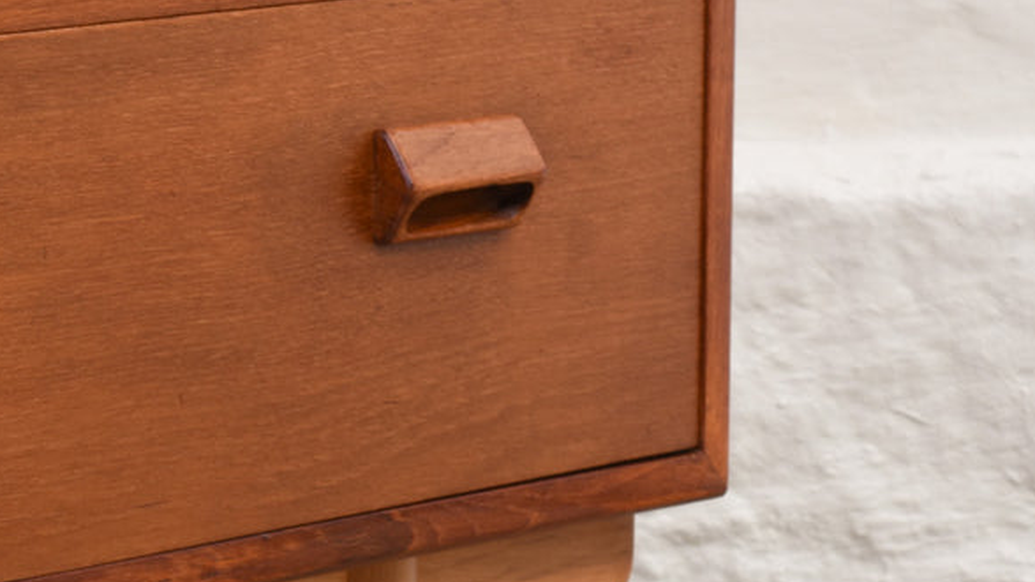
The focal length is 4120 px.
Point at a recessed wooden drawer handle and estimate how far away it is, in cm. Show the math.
Location: (455, 179)
Endpoints: (376, 196), (542, 156)
Apparent size = √((542 − 376)² + (196 − 156)²) = 171 px
Physical size ≈ 5.9 cm
Distance = focal length × physical size / apparent size = 4120 × 5.9 / 171 = 142.2 cm
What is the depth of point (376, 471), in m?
1.45
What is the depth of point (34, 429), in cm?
135.4
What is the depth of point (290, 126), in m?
1.40
